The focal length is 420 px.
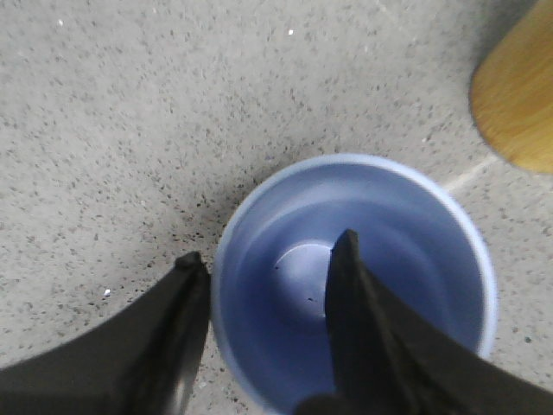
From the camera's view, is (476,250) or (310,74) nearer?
(476,250)

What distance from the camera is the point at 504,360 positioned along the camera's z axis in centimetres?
21.0

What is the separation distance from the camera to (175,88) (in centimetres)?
24.3

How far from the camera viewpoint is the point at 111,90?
0.243 meters

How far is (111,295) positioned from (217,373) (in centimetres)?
6.6

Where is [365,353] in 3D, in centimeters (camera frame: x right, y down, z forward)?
(1.9, 3.5, 9.2)

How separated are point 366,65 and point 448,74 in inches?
1.82

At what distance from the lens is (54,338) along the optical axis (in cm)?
21.2

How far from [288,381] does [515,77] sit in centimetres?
16.6

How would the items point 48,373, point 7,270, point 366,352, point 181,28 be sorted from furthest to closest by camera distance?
point 181,28 > point 7,270 > point 366,352 > point 48,373

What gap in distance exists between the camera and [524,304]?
0.216m

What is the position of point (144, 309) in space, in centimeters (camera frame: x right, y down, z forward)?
(-2.7, 2.4, 8.6)

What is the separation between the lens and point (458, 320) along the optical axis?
12.2 centimetres

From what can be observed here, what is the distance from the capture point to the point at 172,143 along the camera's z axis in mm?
236

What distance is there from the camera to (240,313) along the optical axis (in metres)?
0.137

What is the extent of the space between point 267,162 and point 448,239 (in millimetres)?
126

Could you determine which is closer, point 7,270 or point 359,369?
point 359,369

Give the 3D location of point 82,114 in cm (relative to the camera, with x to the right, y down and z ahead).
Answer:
(-10.9, -4.1, 23.9)

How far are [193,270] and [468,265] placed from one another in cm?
7.6

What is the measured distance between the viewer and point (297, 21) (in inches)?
9.92

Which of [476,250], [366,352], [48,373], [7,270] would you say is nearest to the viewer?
[48,373]

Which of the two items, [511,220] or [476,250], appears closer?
[476,250]

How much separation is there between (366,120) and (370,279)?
151 mm
